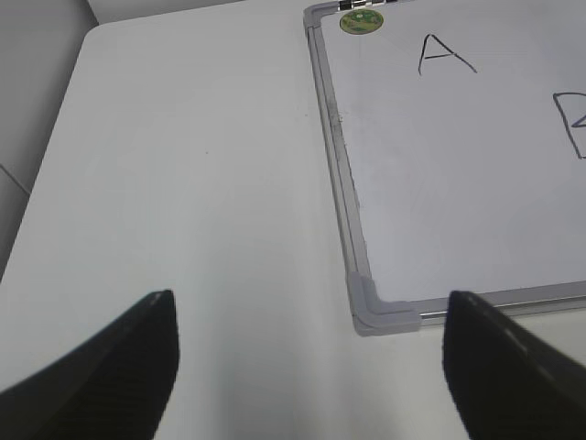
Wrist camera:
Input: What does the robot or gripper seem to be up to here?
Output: It may be about to wipe the black marks off a whiteboard, though the photo doesn't make that certain.
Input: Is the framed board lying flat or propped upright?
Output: Lying flat
Input: So how far away from us is the spot at pixel (x=327, y=170) in this picture?
Output: It's about 46 centimetres away.
Input: Determine whether the white table near (x=182, y=183) is positioned farther from the camera than the spot at pixel (x=73, y=95).
Output: no
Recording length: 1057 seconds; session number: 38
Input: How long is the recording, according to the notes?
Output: 1057 seconds
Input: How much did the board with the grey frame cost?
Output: Can't tell from the photo
